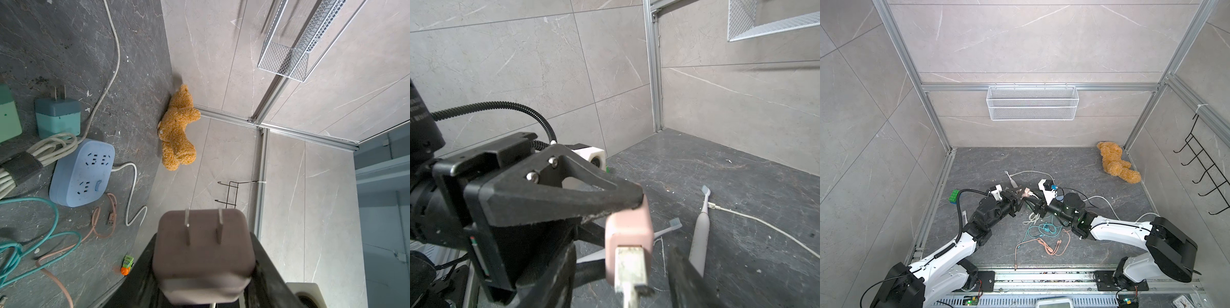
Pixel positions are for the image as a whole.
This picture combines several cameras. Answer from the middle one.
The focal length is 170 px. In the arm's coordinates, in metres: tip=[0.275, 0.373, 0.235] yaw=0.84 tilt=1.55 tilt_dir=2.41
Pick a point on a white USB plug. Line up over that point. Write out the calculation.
White USB plug: pixel (630, 264)
Spot straight below the gripper: (624, 252)
Gap right in the image ~ 0.004 m
Gap up in the image ~ -0.010 m
Image right, in the arm's axes = (cos(yaw), sin(yaw)) = (cos(0.84), sin(0.84)) = (0.667, 0.745)
Image up, in the arm's axes = (-sin(yaw), cos(yaw)) = (-0.745, 0.667)
Move = gap right * image right + gap up * image up = 0.004 * (0.667, 0.745) + (-0.010) * (-0.745, 0.667) = (0.010, -0.004) m
Target = tip + move = (0.275, 0.373) + (0.010, -0.004) = (0.285, 0.369) m
Distance to move = sqrt(0.010**2 + (-0.004)**2) = 0.011 m
Already lined up (within 0.02 m)? 0.011 < 0.02, so yes
